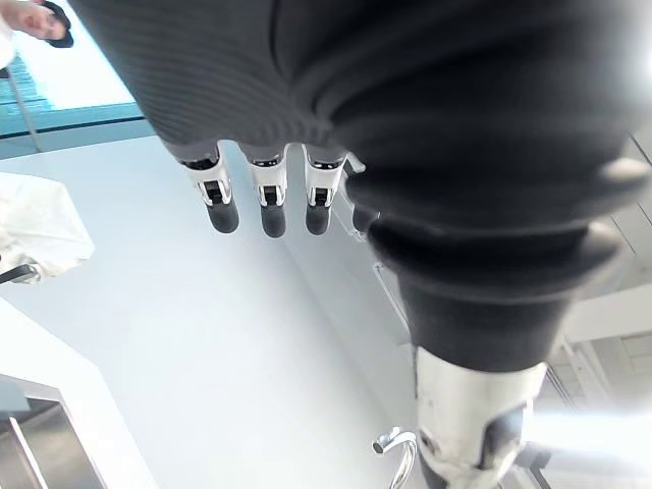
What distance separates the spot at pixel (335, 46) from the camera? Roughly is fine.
Approx. 5 centimeters
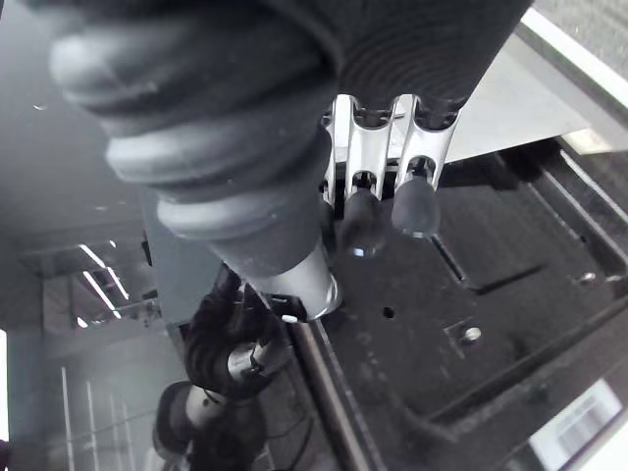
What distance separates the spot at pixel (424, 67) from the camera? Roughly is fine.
Approx. 7 centimeters
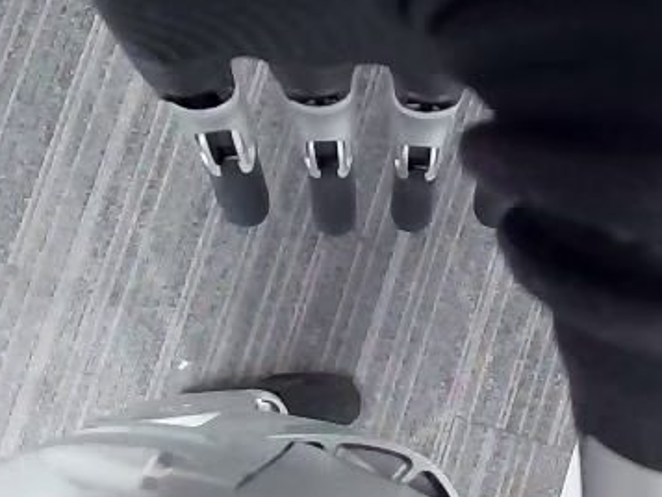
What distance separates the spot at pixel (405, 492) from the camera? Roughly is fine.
Approx. 10 centimeters
